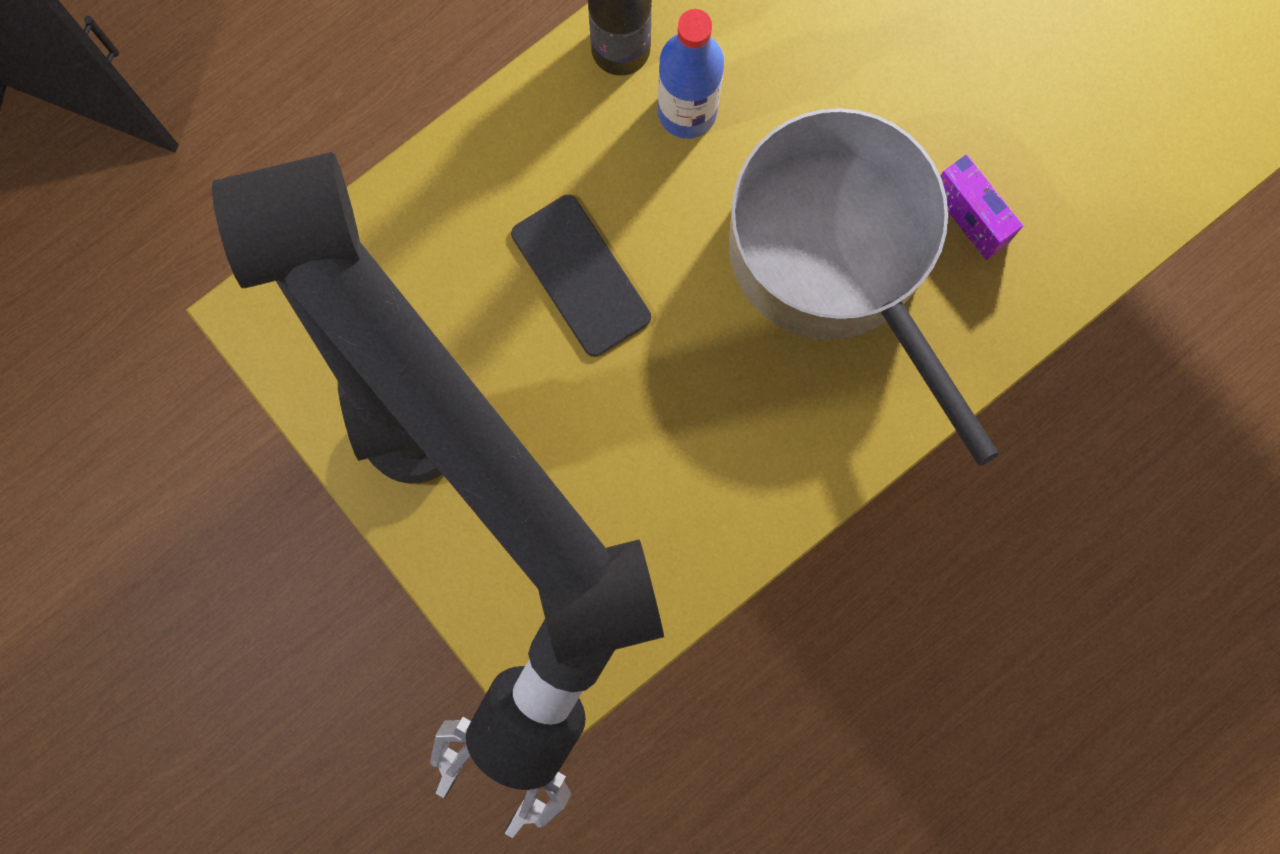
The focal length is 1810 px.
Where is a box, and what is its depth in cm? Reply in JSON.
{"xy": [978, 208], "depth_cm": 172.0}
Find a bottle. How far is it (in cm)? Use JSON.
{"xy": [690, 77], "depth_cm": 164.5}
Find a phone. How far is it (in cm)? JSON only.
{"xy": [581, 275], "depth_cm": 177.2}
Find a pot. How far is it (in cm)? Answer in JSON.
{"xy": [846, 238], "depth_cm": 178.3}
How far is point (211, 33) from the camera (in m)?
2.765
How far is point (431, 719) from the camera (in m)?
2.614
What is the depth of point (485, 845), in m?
2.588
